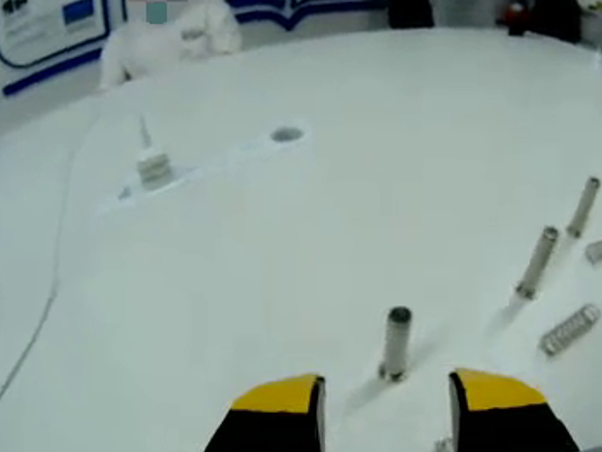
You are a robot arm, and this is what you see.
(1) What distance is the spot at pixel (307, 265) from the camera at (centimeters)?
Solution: Roughly 27.4 cm.
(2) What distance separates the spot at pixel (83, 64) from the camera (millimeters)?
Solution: The spot at pixel (83, 64) sits about 1571 mm away.
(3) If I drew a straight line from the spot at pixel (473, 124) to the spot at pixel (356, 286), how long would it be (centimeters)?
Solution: About 33.3 cm apart.
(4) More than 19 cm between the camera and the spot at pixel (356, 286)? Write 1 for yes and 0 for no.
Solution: 1
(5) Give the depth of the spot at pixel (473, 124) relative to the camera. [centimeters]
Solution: I'd say 45.0 cm.
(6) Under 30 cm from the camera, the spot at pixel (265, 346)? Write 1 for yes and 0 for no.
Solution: 1
